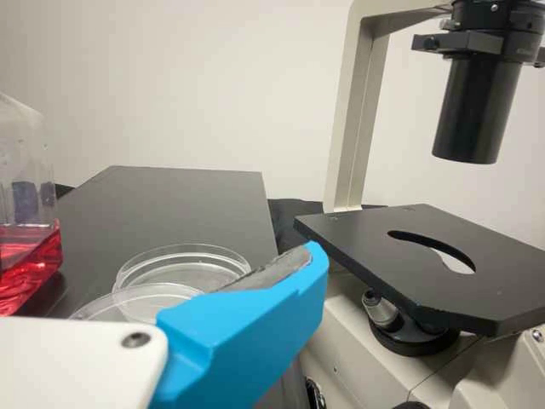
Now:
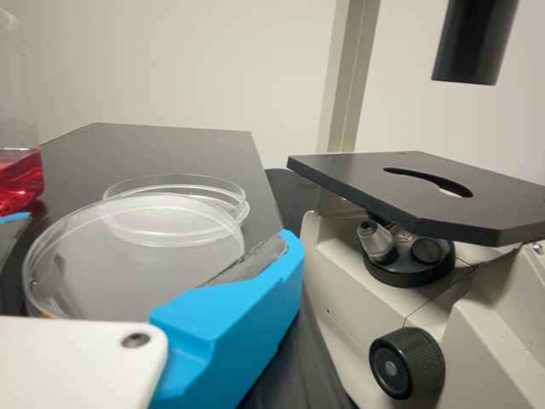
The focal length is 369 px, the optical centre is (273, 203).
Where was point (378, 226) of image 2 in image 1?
[382, 297]
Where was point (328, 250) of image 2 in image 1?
[335, 308]
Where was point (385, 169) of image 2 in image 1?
[389, 234]
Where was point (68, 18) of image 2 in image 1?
[90, 58]
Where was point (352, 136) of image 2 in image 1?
[359, 190]
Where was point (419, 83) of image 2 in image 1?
[431, 115]
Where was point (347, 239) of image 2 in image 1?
[354, 296]
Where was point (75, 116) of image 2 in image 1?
[95, 149]
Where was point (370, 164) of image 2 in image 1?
[374, 225]
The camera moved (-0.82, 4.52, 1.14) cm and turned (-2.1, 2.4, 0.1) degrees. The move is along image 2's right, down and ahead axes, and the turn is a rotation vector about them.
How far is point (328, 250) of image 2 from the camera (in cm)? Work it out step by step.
In image 1: (335, 308)
Lens distortion: small
Corrected for the turn = (335, 308) rotated by (2.1, -2.4, -0.1) degrees = (319, 293)
Shift in y = 293 - 250 = 43 px
Pixels from centre = 293 - 203 = 90 px
Depth = (focal length * move down - pixels from centre * move ahead) / shift = (369 * 4.52 - 90 * 1.14) / 43 = (1667.88 - 102.6) / 43 = 1565.28 / 43 = 36.4 cm
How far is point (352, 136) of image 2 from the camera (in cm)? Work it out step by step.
In image 1: (359, 190)
Lens distortion: small
Corrected for the turn = (359, 190) rotated by (2.1, -2.4, -0.1) degrees = (343, 176)
Shift in y = 176 - 136 = 40 px
Pixels from centre = 176 - 203 = -27 px
Depth = (focal length * move down - pixels from centre * move ahead) / shift = (369 * 4.52 - (-27) * 1.14) / 40 = (1667.88 - (-30.78)) / 40 = 1698.66 / 40 = 42.5 cm
